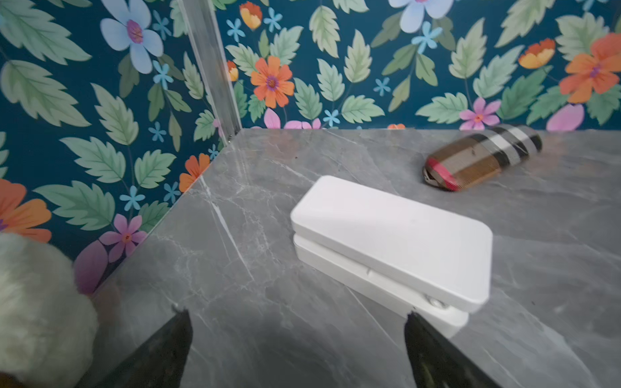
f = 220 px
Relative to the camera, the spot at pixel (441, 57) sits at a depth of 363 mm.
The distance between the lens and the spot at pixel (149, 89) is 316 mm.
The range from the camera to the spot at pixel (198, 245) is 246 mm.
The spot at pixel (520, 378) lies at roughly 147 mm from the camera.
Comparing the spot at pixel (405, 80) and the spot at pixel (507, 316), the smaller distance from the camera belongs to the spot at pixel (507, 316).
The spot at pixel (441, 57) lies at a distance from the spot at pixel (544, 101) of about 172 mm.
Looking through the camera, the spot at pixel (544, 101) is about 368 mm away.
